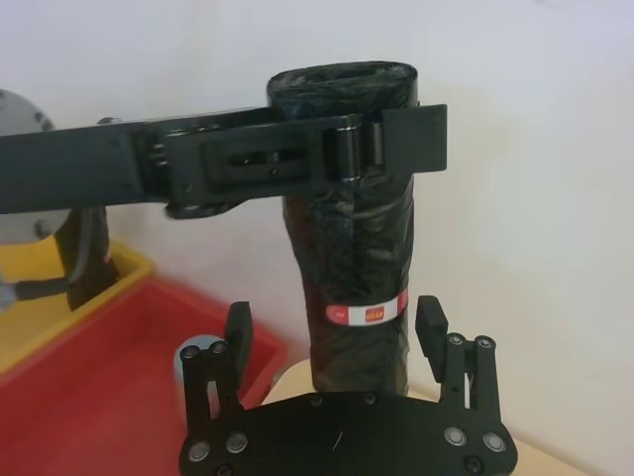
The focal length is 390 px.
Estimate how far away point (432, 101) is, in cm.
25.7
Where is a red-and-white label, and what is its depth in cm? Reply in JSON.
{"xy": [355, 316], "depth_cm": 15.2}
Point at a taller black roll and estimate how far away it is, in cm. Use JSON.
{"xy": [351, 235], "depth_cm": 13.0}
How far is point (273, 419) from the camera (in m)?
0.094
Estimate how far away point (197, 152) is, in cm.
9.7
